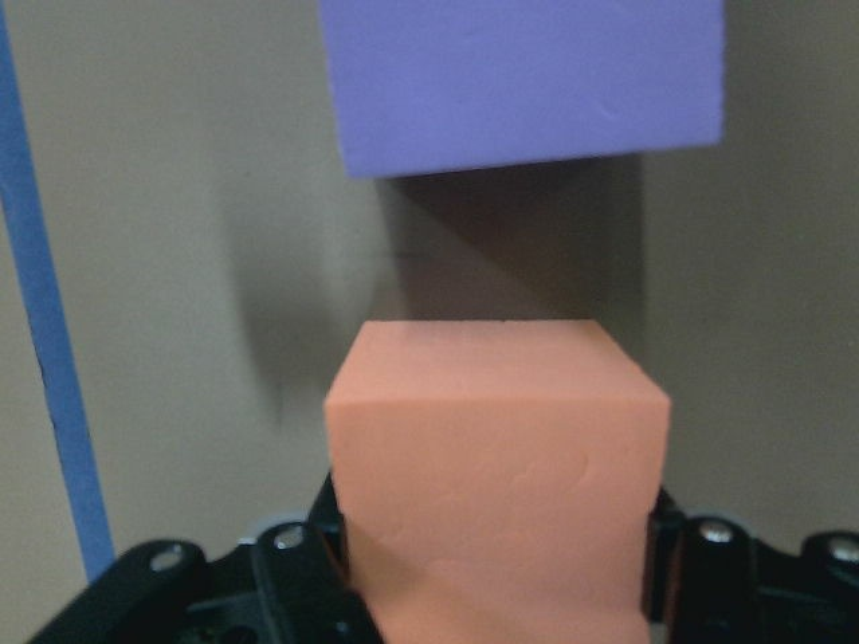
the purple block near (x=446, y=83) in-plane fingertip correction (centimeters; use signs: + is right and down) ... [-0.9, -8.6]
